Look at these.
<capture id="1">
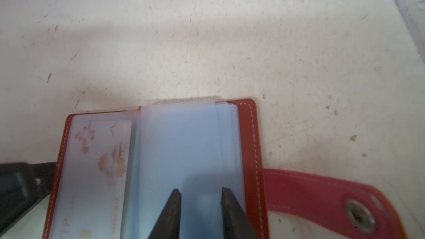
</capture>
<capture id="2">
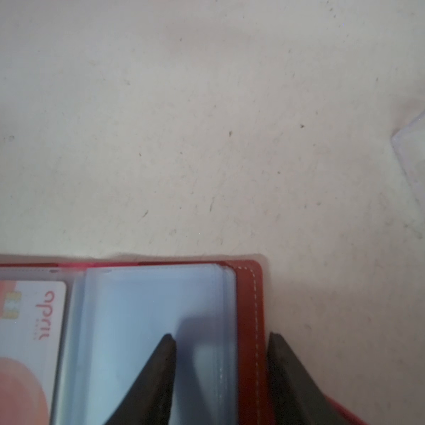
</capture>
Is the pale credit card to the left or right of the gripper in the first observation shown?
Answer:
left
